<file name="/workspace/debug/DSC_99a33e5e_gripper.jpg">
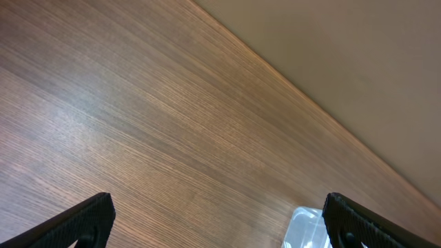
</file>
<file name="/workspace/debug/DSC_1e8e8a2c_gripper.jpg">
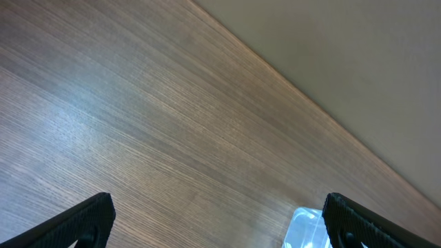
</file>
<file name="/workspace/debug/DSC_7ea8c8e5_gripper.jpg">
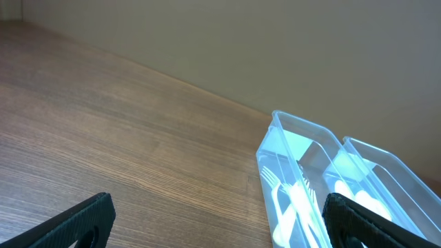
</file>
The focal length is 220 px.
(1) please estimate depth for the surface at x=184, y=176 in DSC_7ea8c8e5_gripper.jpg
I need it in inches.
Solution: 13.2
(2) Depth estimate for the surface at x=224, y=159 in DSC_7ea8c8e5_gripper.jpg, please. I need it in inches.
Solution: 16.0
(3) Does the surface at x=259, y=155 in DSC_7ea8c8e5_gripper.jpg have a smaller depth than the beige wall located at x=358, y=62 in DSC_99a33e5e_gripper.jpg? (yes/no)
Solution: no
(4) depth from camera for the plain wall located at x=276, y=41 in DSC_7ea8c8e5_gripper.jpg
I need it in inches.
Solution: 21.6
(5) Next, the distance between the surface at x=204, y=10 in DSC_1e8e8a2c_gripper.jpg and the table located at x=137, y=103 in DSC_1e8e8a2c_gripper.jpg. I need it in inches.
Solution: 8.5
